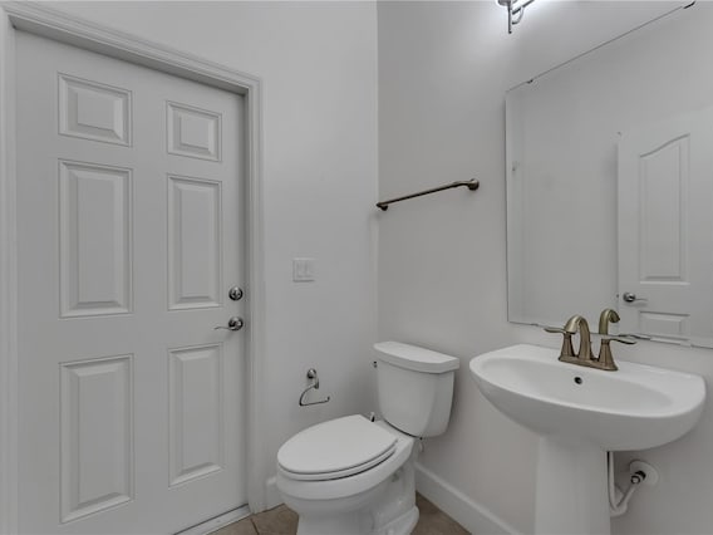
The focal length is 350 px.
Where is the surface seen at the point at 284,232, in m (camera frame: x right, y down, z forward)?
(-0.33, -0.16, 1.57)

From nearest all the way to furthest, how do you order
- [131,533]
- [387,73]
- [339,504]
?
[339,504] < [131,533] < [387,73]

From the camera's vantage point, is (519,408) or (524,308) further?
(524,308)

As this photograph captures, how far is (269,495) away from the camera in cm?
151

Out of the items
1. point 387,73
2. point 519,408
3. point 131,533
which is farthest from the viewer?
point 387,73

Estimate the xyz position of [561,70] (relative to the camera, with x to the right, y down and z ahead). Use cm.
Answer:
(66, -63, 110)

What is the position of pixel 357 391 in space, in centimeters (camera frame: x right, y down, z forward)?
(0, 64, 179)

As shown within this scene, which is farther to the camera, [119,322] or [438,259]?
[438,259]

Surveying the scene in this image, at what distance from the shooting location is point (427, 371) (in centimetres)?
134

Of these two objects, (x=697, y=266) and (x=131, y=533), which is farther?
(x=131, y=533)

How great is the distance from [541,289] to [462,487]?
896 millimetres

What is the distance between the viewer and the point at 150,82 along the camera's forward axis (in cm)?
134

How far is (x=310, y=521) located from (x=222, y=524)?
0.49 metres

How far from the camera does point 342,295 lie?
5.75 ft

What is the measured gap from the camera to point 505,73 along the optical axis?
1.26 m

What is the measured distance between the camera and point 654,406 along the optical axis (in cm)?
79

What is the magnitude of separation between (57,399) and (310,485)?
90 centimetres

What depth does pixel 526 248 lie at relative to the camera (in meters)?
1.21

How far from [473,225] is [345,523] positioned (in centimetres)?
121

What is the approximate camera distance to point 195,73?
137 centimetres

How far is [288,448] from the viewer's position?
121 cm

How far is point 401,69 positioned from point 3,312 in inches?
72.1

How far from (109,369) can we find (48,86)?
988 mm
